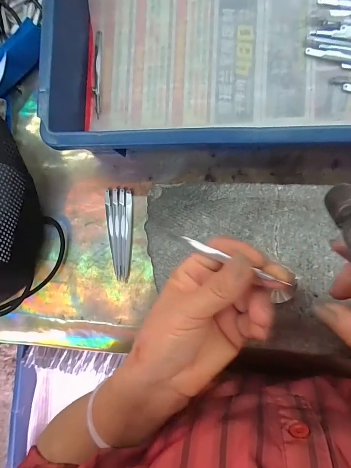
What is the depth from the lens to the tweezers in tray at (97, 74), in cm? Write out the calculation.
Edge pixels: (98, 31), (97, 116)
Real size across the view ≈ 10.3 cm
Size in the image = √((98 - 97)² + (116 - 31)²) = 85 px
Focal length ≈ 290 px
Distance = focal length × real size / size in the image = 290 × 10.3 / 85 = 35.1 cm
